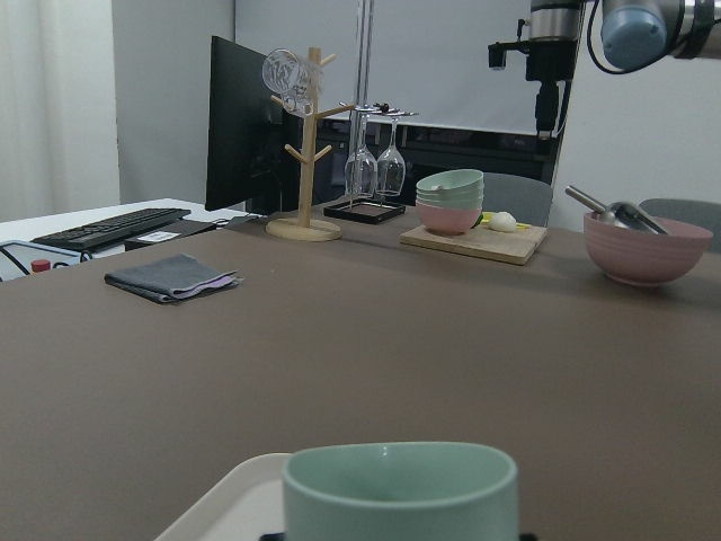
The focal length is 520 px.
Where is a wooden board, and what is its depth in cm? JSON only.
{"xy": [514, 247], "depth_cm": 99.1}
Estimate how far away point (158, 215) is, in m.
1.41
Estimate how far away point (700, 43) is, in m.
0.67
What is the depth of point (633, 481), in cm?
37.0
